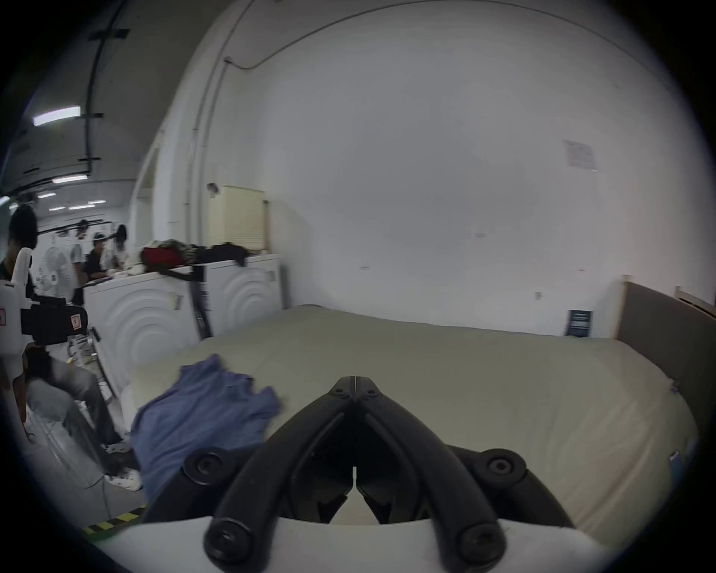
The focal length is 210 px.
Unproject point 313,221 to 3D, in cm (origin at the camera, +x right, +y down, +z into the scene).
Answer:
(-30.3, -44.0, 135.8)

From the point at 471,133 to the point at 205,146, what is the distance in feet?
7.021

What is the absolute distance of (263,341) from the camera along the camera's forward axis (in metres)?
0.831

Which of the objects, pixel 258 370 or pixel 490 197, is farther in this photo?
pixel 490 197

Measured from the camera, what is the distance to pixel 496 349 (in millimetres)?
705

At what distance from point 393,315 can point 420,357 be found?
1.667 ft

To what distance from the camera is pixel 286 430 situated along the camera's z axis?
61 millimetres

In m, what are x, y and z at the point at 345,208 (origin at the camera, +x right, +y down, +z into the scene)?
(-0.075, -0.479, 1.234)

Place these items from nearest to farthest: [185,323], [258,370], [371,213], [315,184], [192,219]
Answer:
[258,370]
[185,323]
[371,213]
[315,184]
[192,219]

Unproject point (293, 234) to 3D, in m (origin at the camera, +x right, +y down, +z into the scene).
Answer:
(-0.468, -0.382, 1.455)

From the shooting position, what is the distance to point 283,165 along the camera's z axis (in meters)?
1.394

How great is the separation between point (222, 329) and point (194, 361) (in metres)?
0.392

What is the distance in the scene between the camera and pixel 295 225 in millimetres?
1432

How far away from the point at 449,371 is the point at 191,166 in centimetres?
231.8

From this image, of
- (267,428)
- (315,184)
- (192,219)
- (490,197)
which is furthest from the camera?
(192,219)

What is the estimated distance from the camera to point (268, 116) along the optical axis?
138.5 centimetres

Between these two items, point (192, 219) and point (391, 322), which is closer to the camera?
point (391, 322)

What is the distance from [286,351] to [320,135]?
137.1 centimetres

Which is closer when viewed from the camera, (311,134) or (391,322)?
(391,322)

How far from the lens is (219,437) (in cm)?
32.5

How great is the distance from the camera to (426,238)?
1.054 metres

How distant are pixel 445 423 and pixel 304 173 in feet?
5.110

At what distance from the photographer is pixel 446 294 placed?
105.3cm
